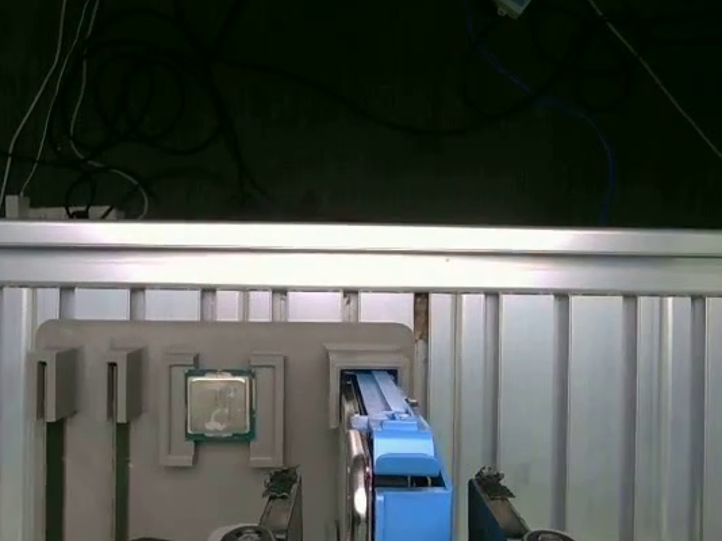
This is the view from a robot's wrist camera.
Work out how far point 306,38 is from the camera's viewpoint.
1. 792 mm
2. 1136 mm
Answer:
2
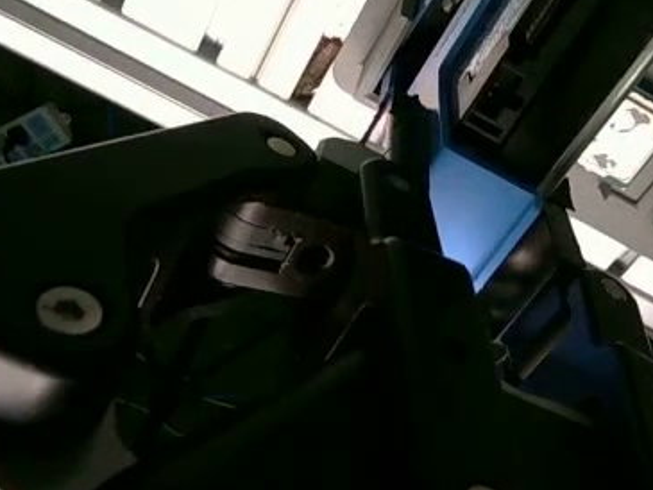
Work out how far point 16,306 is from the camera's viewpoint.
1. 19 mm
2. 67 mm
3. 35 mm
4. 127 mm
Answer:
2
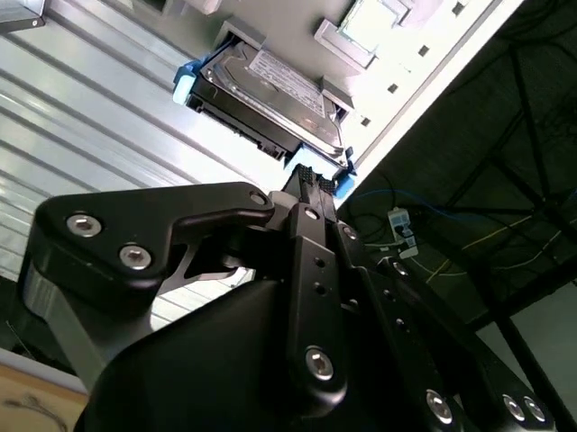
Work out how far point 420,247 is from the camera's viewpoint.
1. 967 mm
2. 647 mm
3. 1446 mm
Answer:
3
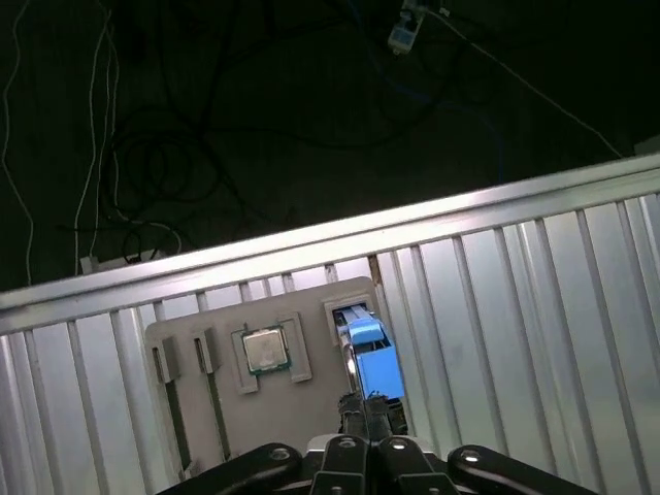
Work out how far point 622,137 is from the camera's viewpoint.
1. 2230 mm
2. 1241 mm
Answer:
2
